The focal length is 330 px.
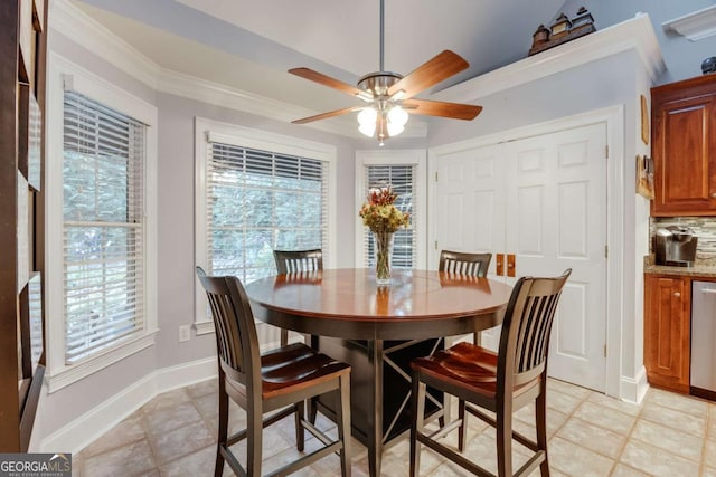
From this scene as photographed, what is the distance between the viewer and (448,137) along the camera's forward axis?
356 cm

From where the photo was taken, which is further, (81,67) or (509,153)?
(509,153)

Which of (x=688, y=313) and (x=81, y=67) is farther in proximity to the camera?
(x=688, y=313)

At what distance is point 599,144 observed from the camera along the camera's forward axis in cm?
255

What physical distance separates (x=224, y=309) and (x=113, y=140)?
1654mm

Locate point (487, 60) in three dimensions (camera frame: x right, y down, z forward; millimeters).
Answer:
(1326, -1825, 3412)

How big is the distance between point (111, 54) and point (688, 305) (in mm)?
4342

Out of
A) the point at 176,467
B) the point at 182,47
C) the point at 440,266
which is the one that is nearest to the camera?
the point at 176,467

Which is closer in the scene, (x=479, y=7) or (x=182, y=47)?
(x=182, y=47)

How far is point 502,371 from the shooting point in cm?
129

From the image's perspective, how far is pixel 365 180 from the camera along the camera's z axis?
3939 millimetres

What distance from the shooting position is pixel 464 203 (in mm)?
3424

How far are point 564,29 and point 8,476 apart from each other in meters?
3.78

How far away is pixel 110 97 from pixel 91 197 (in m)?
0.64

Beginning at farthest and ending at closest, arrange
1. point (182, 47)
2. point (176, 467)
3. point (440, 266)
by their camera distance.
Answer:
point (440, 266)
point (182, 47)
point (176, 467)

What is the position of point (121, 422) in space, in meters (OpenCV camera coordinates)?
(-1.53, 1.19, 2.15)

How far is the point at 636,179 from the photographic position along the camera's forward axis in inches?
95.2

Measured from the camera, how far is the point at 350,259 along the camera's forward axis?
390 cm

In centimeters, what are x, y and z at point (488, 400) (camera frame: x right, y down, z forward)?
(52, 65, 134)

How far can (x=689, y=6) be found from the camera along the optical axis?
2910 millimetres

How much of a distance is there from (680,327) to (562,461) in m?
1.56

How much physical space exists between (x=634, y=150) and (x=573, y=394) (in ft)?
6.18

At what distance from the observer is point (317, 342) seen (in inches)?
85.7
